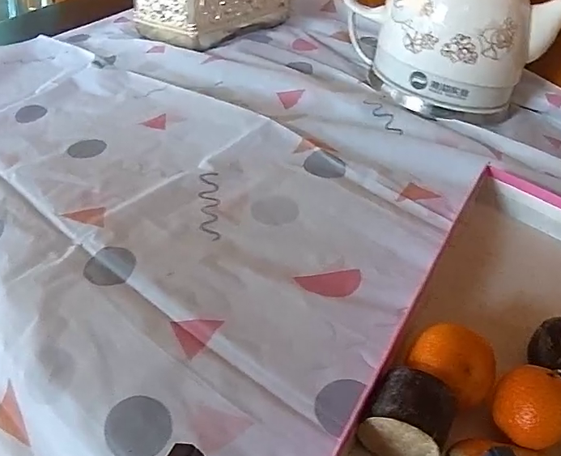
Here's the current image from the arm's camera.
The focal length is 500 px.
The spot at pixel (139, 315) is how far from the camera? Roughly is fine. Spell it out. Answer: Two hundred forty-one millimetres.
distance from camera to the spot at pixel (527, 393)? Roughly is fine. Spell it out. Answer: One hundred eighty millimetres.
Is the spot at pixel (492, 54) less than 1000 millimetres out from the lens? Answer: Yes.
What is the Euclidean distance between the spot at pixel (492, 54) and the spot at pixel (410, 219)? Roughly is fine. Spell it out. Answer: Two hundred six millimetres.
For this image, determine the depth of the spot at pixel (87, 198). Roughly is fine. Spell it out. Answer: Three hundred sixteen millimetres.
Need depth of the spot at pixel (53, 206) from the camera. Roughly is fine. Spell it out. Answer: Three hundred seven millimetres.
Measure the spot at pixel (87, 198) to the spot at pixel (139, 315), straight line. Roughly is fine. Spell it out. Answer: One hundred fifteen millimetres.
